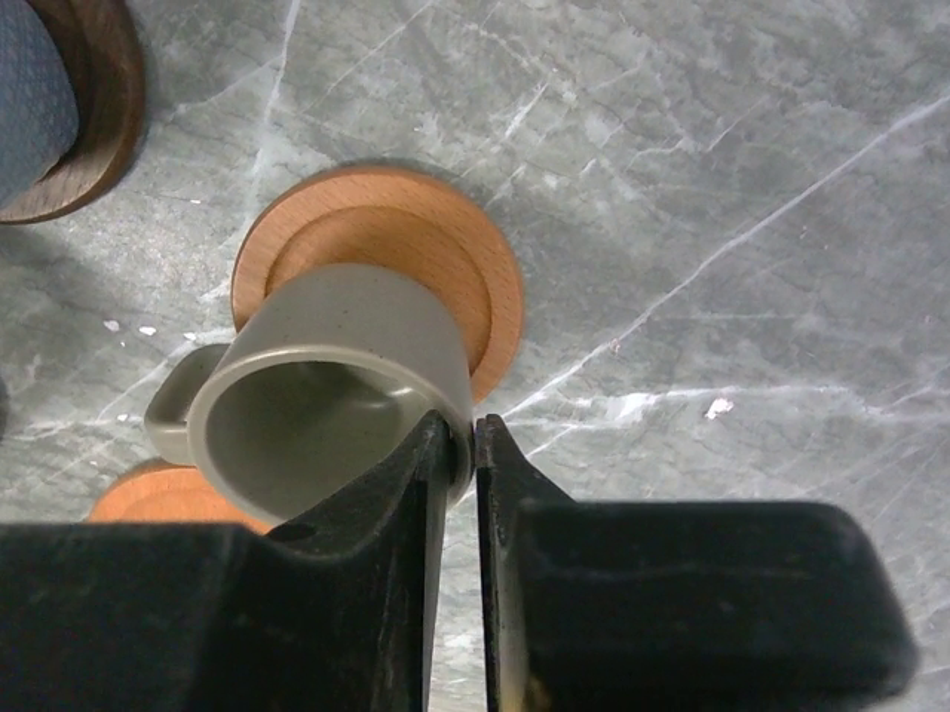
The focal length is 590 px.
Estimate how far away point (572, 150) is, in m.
0.168
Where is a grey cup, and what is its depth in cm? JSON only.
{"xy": [288, 411], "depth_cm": 16.9}
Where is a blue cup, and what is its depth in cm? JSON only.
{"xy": [37, 100], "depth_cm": 12.6}
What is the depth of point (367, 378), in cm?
18.4
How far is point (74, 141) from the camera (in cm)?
15.2
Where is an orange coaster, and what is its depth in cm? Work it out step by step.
Location: (401, 221)
Edges: (252, 227), (522, 309)
Span in pixels = √((522 - 252)² + (309 - 227)²) = 282 px
Real span ≈ 8.3 cm
Distance = focal length × real span / span in pixels = 590 × 8.3 / 282 = 17.4 cm
